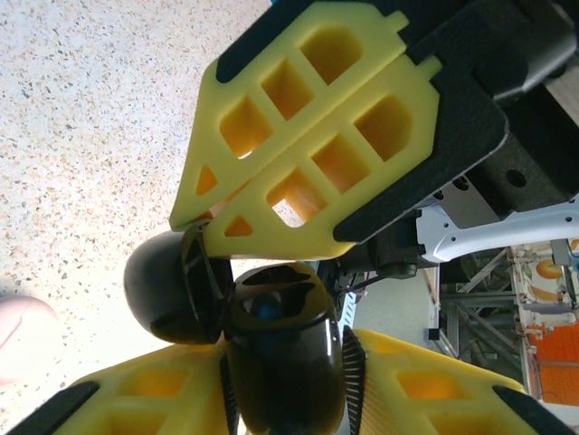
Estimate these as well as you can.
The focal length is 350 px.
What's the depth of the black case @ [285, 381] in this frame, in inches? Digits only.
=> 2.6
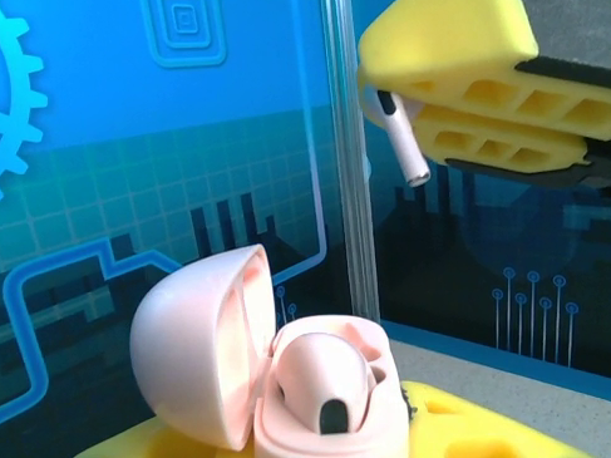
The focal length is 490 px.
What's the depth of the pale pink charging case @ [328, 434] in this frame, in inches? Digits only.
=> 2.3
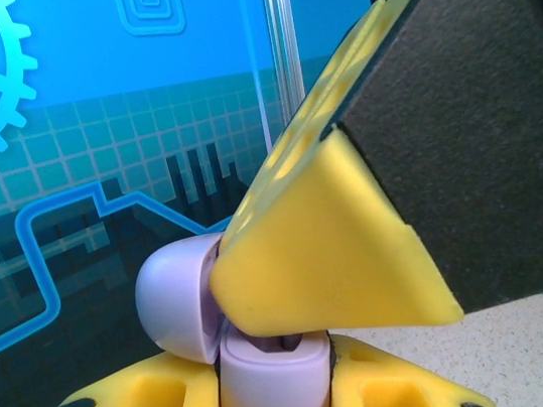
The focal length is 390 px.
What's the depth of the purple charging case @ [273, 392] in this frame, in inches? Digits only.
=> 2.4
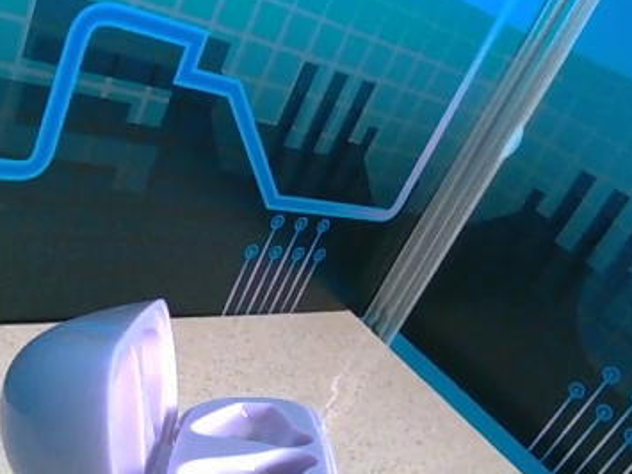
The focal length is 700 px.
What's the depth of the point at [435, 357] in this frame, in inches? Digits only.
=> 37.3
